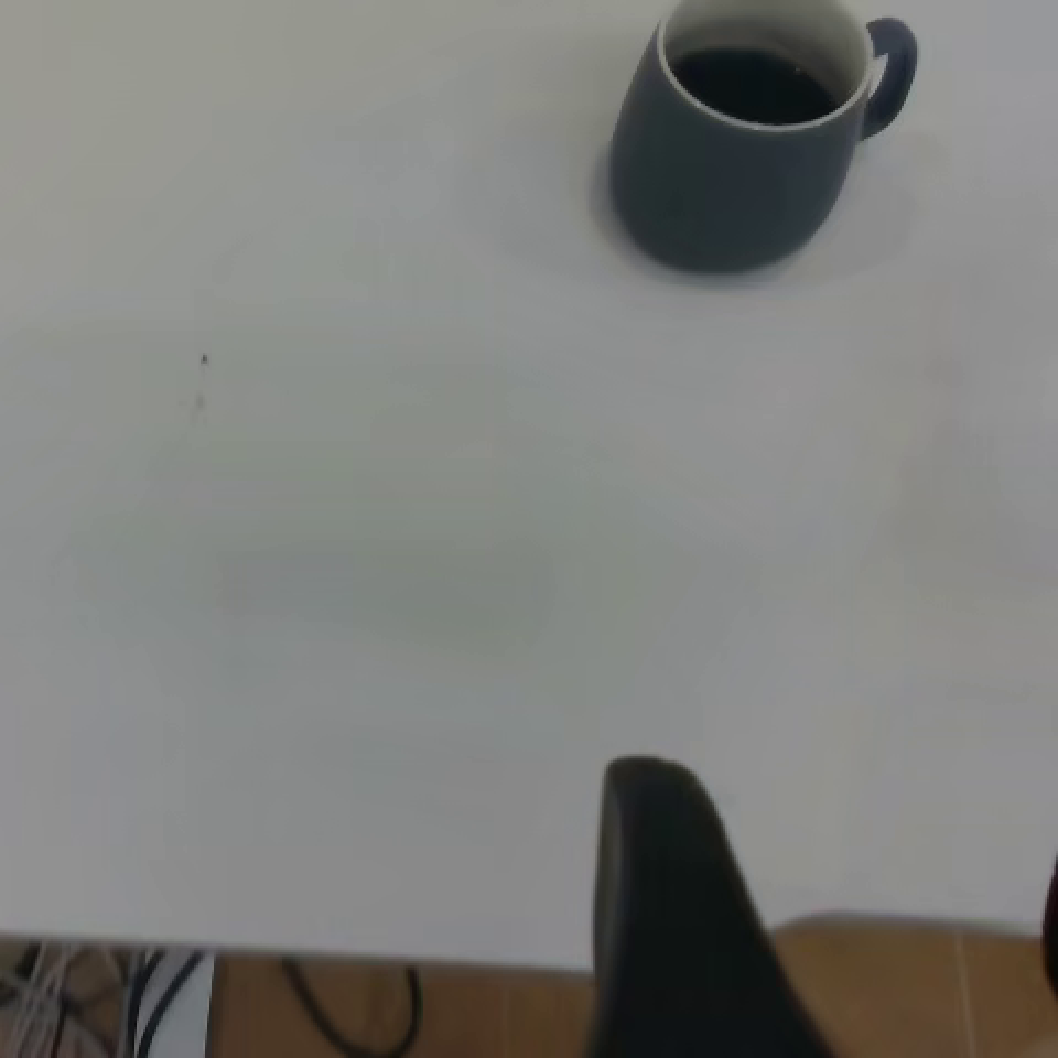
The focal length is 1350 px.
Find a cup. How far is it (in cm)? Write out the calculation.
Location: (737, 126)
Edge pixels: (630, 91), (849, 164)
Apparent size = √((849 − 630)² + (164 − 91)²) = 231 px
True size ≈ 8.9 cm
Distance = focal length × true size ÷ apparent size = 1350 × 8.9 ÷ 231 = 52.0 cm
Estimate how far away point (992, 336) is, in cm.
54.6
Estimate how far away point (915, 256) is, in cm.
56.3
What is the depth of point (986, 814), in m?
0.47
